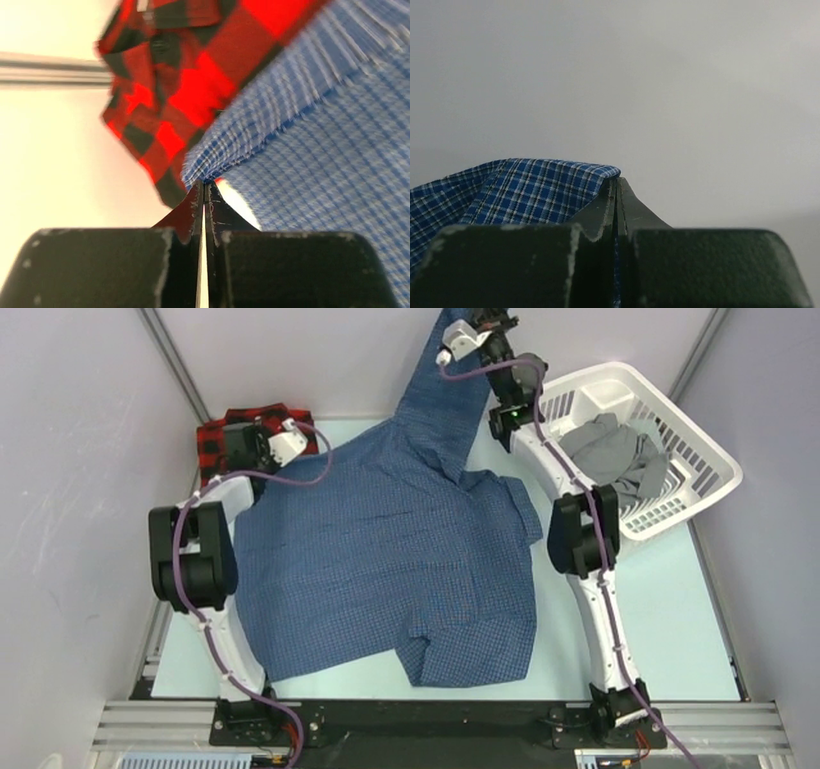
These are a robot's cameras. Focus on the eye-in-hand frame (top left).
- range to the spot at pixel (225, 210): 3.8 inches
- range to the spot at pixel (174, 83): 8.1 inches
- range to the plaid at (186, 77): 7.6 inches
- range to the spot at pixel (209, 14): 6.8 inches
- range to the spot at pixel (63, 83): 13.0 inches
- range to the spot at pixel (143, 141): 11.2 inches
